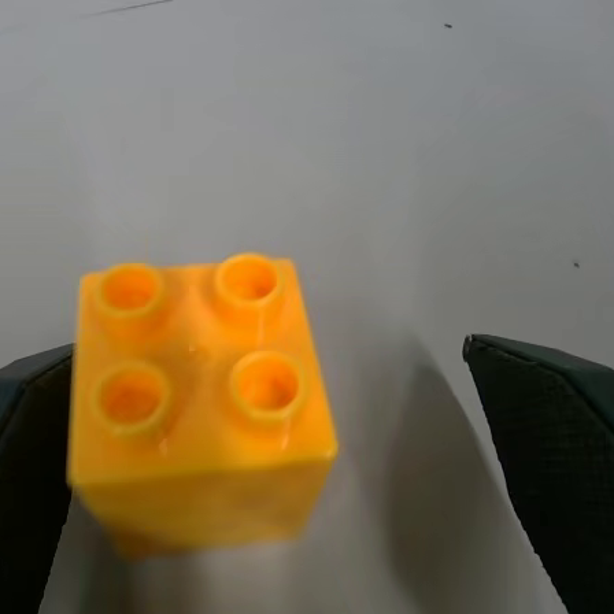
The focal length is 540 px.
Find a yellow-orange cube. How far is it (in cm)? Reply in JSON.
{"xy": [203, 441], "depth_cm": 7.0}
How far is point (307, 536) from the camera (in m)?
0.097
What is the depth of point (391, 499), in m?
0.098
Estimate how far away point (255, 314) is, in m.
0.075
